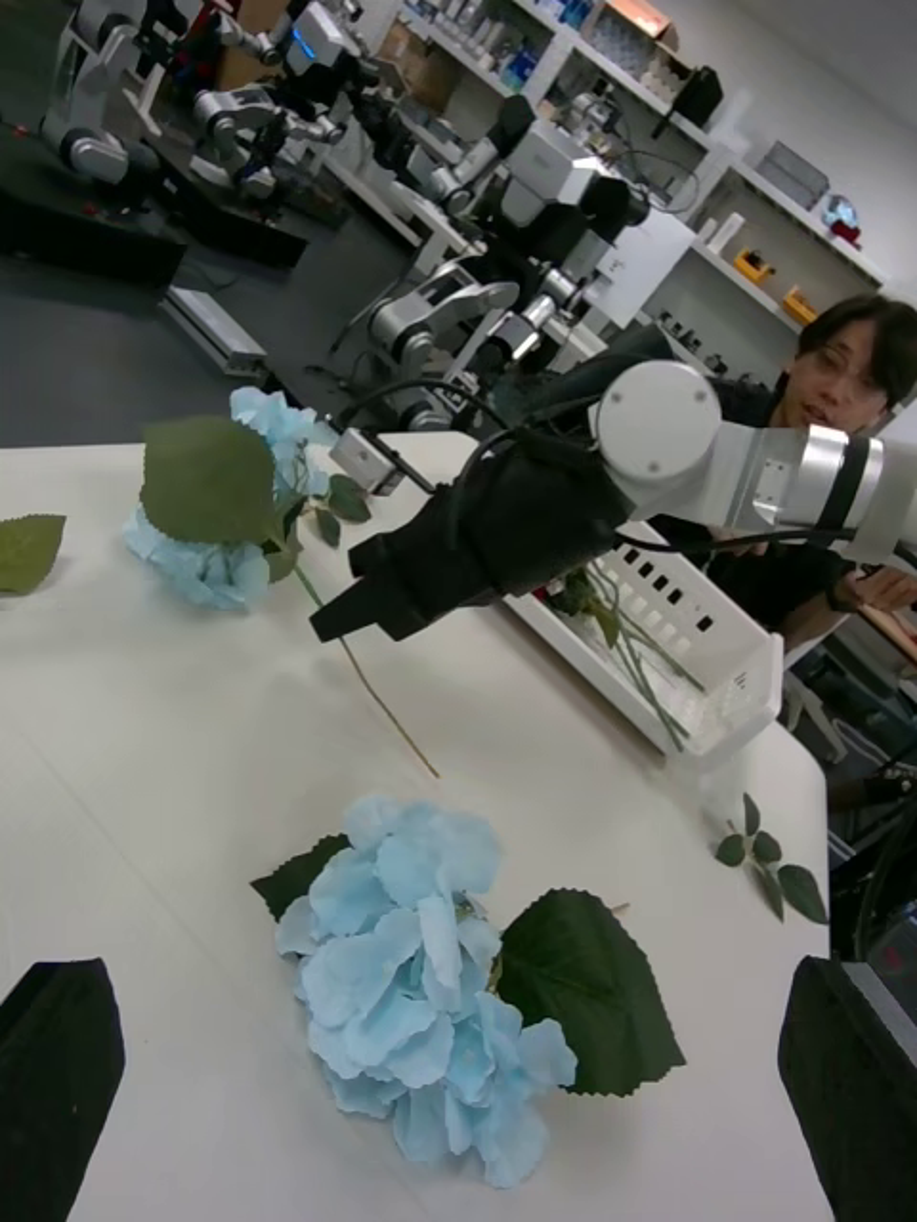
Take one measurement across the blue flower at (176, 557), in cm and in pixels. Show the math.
Real span ≈ 9.8 cm
Opposite edges: (127, 541), (267, 588)
Span in the image = √((267 − 127)² + (588 − 541)²) = 148 px
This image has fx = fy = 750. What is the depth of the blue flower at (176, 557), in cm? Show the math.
Depth = focal length × real span / span in the image = 750 × 9.8 / 148 = 49.7 cm
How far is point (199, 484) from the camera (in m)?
0.458
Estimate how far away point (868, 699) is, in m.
3.849
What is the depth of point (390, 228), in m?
5.755
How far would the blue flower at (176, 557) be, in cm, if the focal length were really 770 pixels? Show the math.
Depth = focal length × real span / span in the image = 770 × 9.8 / 148 = 51.0 cm
